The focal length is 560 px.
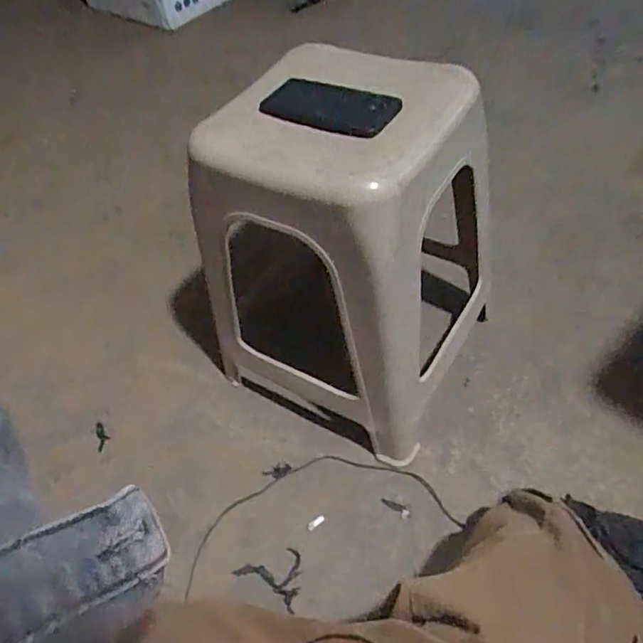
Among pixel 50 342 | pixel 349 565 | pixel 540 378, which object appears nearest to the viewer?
pixel 349 565

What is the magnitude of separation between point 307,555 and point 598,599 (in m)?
0.40

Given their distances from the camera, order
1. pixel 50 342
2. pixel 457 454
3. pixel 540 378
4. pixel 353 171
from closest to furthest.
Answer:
pixel 353 171, pixel 457 454, pixel 540 378, pixel 50 342

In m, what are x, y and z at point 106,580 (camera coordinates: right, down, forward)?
(-0.091, 0.109, 0.236)

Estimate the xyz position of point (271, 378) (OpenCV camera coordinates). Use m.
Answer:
(-0.077, 0.087, 0.860)

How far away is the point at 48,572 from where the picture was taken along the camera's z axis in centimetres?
21.7

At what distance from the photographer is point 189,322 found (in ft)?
3.46

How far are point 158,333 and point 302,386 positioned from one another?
378 mm

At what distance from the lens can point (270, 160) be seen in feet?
2.01

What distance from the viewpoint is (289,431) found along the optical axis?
2.957 ft

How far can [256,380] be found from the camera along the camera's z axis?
90.9 cm

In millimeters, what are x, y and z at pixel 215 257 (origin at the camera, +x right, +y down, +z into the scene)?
(-140, -84, 740)

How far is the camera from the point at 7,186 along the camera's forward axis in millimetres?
1535

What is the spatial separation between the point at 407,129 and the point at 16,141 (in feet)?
4.62

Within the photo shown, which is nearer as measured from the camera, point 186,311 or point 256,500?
point 256,500

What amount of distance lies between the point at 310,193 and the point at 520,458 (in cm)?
52.3

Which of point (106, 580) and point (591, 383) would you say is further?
point (591, 383)

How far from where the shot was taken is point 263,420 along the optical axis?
91.7 centimetres

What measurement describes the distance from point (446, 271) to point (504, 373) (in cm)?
19.9

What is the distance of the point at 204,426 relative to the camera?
915 mm

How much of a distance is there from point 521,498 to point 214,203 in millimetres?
499

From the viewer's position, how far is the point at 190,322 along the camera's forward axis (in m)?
1.06

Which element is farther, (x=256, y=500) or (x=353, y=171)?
(x=256, y=500)
